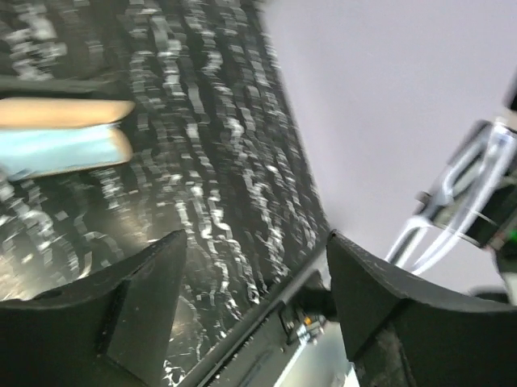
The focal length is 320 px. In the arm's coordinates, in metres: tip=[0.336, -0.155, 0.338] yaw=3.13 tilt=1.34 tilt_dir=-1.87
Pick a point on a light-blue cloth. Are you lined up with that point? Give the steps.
Light-blue cloth: pixel (29, 151)
Spot straight below the gripper: (29, 272)
Error right in the image ≈ -0.035 m
Error up in the image ≈ 0.130 m
Image right, in the arm's axes = (cos(yaw), sin(yaw)) = (cos(3.13), sin(3.13)) = (-1.000, 0.012)
Image up, in the arm's axes = (-sin(yaw), cos(yaw)) = (-0.012, -1.000)
Move = error right × image right + error up × image up = -0.035 × (-1.000, 0.012) + 0.130 × (-0.012, -1.000) = (0.033, -0.130) m
Goal = tip + move = (0.336, -0.155) + (0.033, -0.130) = (0.369, -0.285) m
Distance to move = √(0.033² + (-0.130)²) = 0.134 m
Lined up (within 0.02 m)? 0.134 ≥ 0.02, so no
